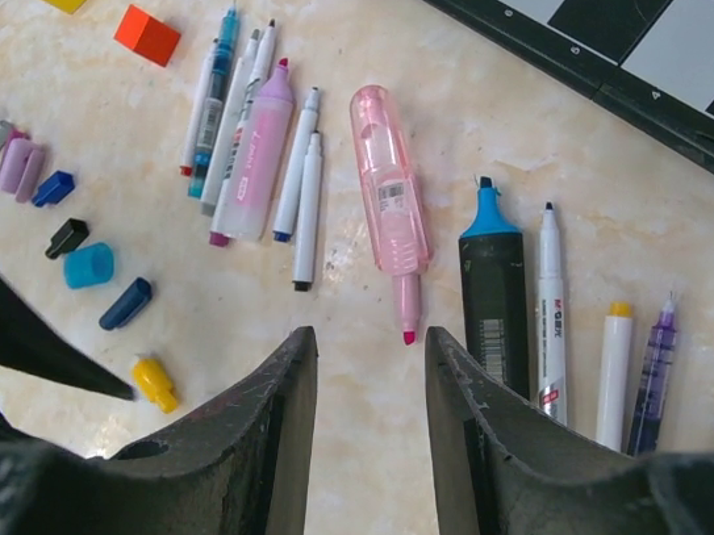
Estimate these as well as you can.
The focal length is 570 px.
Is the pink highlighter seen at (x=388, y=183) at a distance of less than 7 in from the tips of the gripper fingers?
yep
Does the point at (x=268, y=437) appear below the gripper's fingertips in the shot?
yep
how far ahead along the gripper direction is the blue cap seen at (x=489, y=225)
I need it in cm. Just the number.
8.7
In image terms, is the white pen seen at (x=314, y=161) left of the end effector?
yep
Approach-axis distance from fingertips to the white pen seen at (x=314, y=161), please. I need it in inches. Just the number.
6.0
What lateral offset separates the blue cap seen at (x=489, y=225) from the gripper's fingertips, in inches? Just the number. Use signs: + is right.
1.9
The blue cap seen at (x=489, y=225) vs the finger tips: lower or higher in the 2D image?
higher
